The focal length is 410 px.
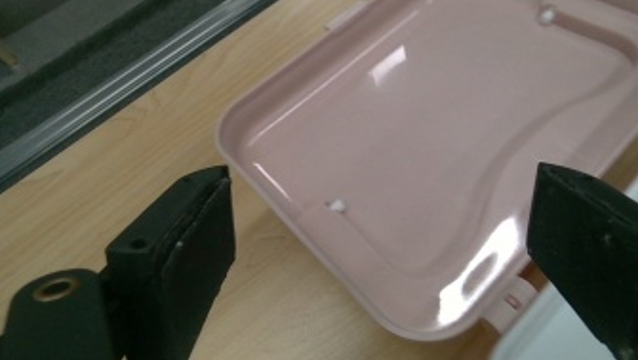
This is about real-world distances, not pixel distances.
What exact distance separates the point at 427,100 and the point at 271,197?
0.101 meters

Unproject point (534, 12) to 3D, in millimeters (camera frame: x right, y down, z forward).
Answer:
(130, -101, 238)

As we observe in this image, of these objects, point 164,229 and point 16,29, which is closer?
point 164,229

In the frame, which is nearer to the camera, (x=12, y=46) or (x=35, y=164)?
(x=35, y=164)

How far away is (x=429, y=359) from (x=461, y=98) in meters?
0.156

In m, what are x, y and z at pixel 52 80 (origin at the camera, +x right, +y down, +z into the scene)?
(-0.770, -0.288, 1.218)

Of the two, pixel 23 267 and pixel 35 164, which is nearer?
pixel 23 267

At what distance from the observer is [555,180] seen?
0.278ft

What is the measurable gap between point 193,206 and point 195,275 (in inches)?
0.50

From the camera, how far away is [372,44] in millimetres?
249

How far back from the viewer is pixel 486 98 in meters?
0.219

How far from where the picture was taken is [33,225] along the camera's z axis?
0.330 metres

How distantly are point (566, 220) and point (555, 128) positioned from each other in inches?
5.48

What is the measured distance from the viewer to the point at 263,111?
232 mm

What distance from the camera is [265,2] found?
48.43 inches

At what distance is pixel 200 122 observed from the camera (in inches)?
13.69

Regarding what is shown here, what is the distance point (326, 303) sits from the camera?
272 millimetres
